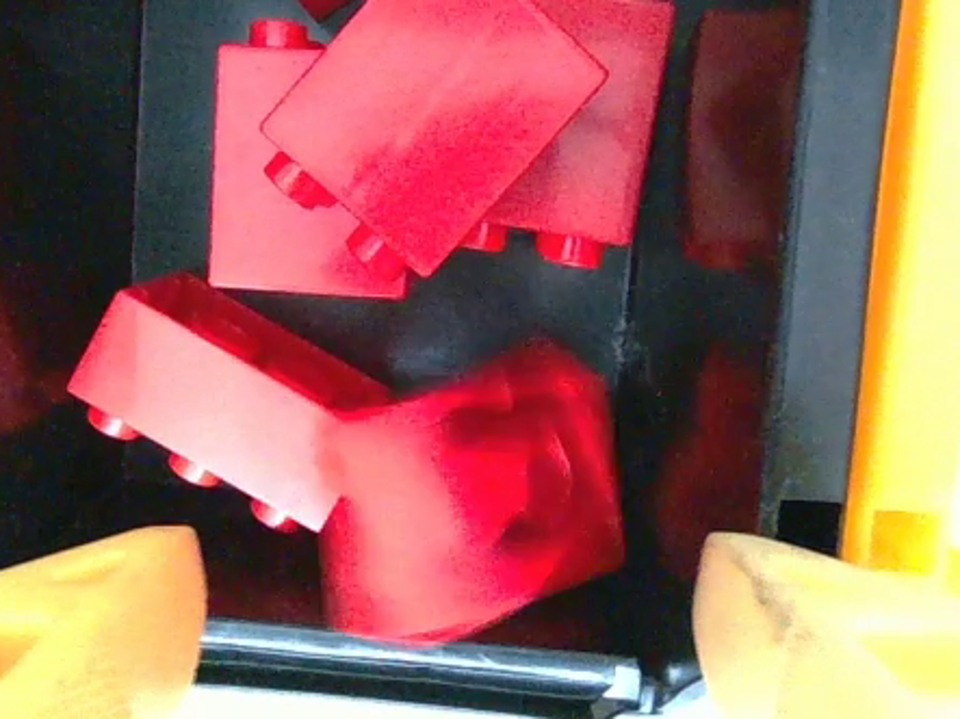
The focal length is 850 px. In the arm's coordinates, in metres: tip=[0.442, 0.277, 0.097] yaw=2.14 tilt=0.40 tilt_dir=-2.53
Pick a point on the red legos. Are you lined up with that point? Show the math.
Red legos: pixel (438, 107)
Spot straight below the gripper: (459, 475)
Error right in the image ≈ -0.003 m
Error up in the image ≈ 0.054 m
Image right, in the arm's axes = (cos(yaw), sin(yaw)) = (cos(2.14), sin(2.14)) = (-0.539, 0.842)
Image up, in the arm's axes = (-sin(yaw), cos(yaw)) = (-0.842, -0.539)
Move = error right × image right + error up × image up = -0.003 × (-0.539, 0.842) + 0.054 × (-0.842, -0.539) = (-0.044, -0.032) m
Goal = tip + move = (0.442, 0.277) + (-0.044, -0.032) = (0.398, 0.245) m
Distance to move = √((-0.044)² + (-0.032)²) = 0.054 m
Lined up (within 0.02 m)? 0.054 ≥ 0.02, so no
